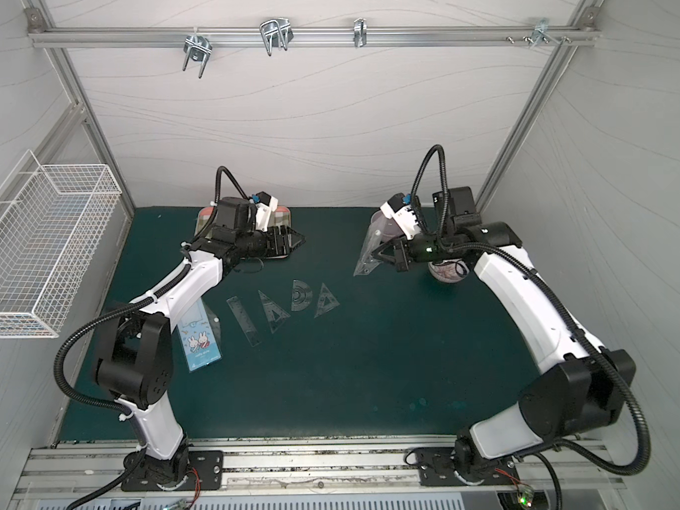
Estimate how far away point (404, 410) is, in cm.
82.9
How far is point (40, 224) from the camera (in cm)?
76.5
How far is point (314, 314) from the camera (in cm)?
98.5
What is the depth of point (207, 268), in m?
0.62
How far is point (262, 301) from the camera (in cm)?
101.6
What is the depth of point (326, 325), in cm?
98.2
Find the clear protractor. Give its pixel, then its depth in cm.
(301, 295), 102.9 cm
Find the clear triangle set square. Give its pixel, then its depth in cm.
(326, 306), 100.7 cm
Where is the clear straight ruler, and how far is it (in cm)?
(235, 305), 100.8 cm
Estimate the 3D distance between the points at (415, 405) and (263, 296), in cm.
46.8
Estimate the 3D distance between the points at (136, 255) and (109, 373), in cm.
68.8
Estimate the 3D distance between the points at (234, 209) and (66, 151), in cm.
52.9
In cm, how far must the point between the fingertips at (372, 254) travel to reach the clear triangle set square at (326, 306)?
27.5
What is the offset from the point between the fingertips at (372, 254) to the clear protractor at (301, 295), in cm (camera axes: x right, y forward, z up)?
-15.0, 23.6, -12.2
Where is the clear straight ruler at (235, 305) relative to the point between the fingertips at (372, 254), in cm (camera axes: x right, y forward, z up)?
-33.3, 21.5, -14.9
